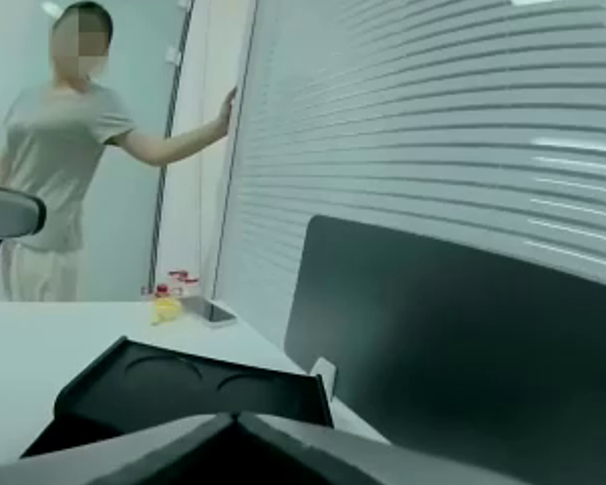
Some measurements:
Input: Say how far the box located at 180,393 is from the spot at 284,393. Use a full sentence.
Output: Taking depth into account, the box located at 180,393 and the spot at 284,393 are 4.3in apart.
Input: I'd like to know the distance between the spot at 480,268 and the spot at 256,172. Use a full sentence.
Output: Between the spot at 480,268 and the spot at 256,172, the distance is 20.7in.
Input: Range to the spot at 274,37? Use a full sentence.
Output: The spot at 274,37 is at a depth of 26.2in.
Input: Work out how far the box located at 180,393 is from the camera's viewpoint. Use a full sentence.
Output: The distance from the camera to the box located at 180,393 is 10.1in.
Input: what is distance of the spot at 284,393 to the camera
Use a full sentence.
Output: Along the camera's viewing axis, the spot at 284,393 is 11.8in out.
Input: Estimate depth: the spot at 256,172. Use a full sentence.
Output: The spot at 256,172 is at a depth of 27.1in.
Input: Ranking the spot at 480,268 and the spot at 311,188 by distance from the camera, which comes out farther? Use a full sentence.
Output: Of the spot at 480,268 and the spot at 311,188, the camera is farther from the spot at 311,188.
